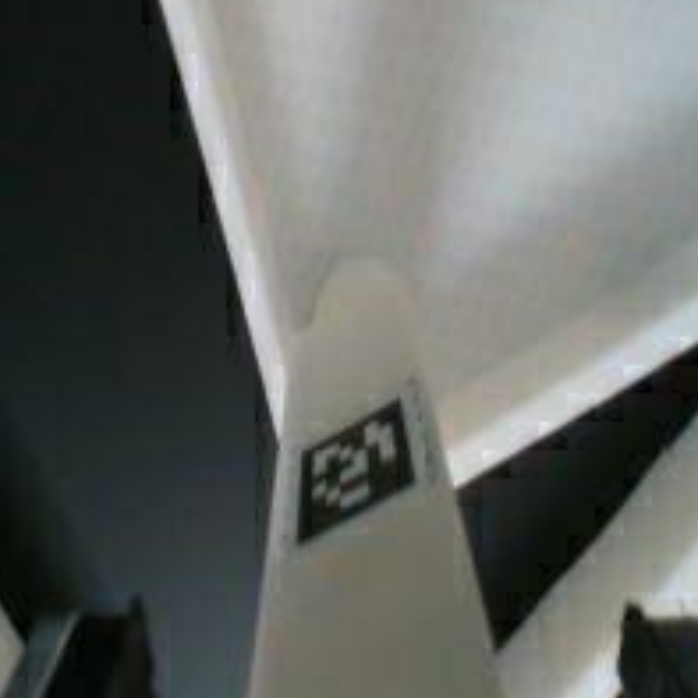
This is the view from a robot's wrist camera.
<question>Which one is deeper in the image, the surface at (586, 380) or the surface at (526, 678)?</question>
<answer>the surface at (526, 678)</answer>
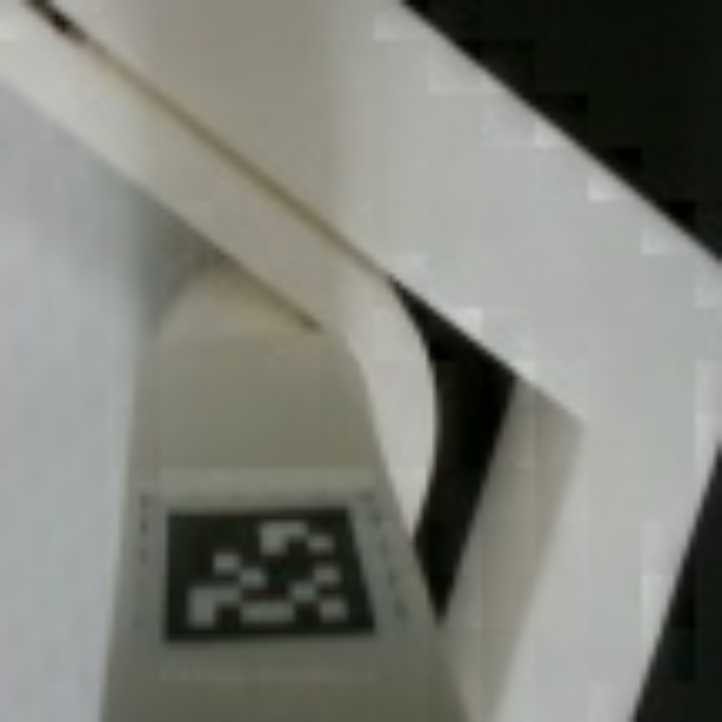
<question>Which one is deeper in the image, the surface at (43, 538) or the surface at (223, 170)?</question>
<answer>the surface at (43, 538)</answer>
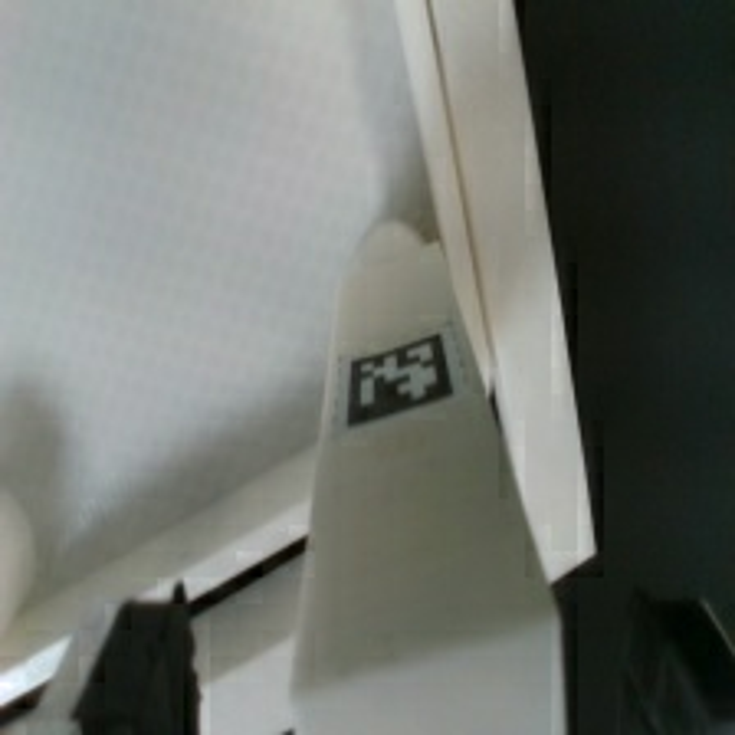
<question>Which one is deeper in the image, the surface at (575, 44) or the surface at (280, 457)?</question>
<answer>the surface at (280, 457)</answer>
